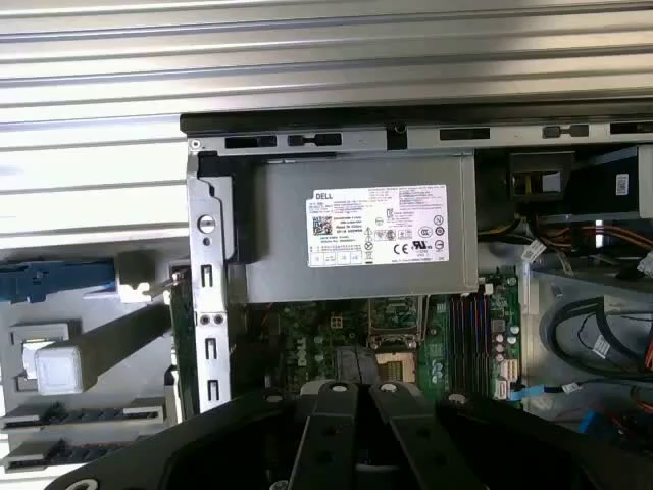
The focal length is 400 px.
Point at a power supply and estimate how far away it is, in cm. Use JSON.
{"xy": [357, 230], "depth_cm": 22.3}
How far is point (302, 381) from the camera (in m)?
0.368
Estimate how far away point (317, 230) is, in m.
0.223
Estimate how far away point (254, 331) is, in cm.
30.7
